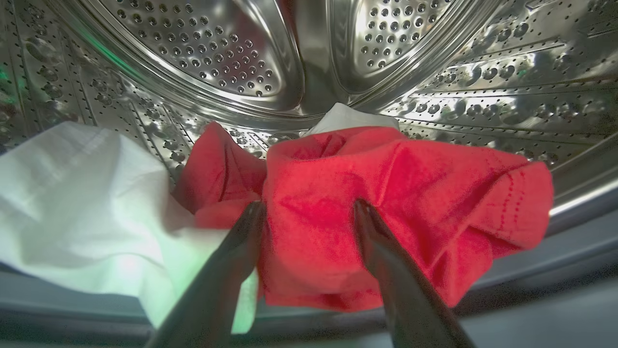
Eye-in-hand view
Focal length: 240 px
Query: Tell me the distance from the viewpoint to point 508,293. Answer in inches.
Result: Roughly 3.8 inches.
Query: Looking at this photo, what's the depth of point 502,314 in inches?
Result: It's roughly 3.7 inches from the lens.
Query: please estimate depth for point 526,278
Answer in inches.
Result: Somewhere near 3.8 inches.
